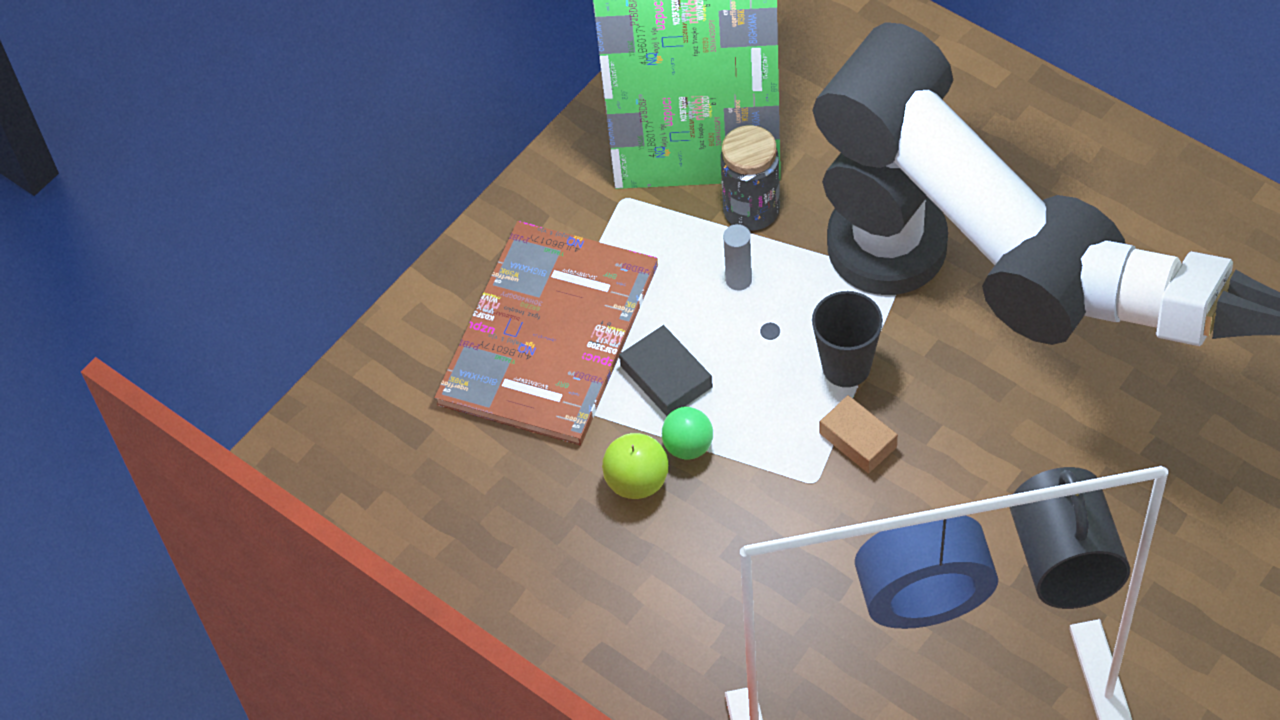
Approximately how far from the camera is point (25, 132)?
11.982 feet

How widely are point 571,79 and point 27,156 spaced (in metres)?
0.853

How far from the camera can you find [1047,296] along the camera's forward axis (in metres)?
2.272

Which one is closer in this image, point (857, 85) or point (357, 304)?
point (857, 85)

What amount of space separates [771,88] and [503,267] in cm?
35.1

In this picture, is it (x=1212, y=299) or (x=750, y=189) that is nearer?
(x=1212, y=299)

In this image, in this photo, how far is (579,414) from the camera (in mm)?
2504

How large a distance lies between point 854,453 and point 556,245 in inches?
16.41

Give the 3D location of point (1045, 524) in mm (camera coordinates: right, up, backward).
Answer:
(335, -136, -1984)

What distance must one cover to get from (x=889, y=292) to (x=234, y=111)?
1.582 m

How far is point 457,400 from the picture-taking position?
99.34 inches

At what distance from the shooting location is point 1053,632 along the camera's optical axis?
2354 millimetres

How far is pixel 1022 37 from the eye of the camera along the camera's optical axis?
3.802 metres

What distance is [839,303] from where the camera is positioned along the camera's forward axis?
2487 mm

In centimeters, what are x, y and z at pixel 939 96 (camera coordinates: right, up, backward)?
(29.9, 26.3, -239.4)

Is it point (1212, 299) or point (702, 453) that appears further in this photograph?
point (702, 453)

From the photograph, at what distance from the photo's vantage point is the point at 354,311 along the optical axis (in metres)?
3.598
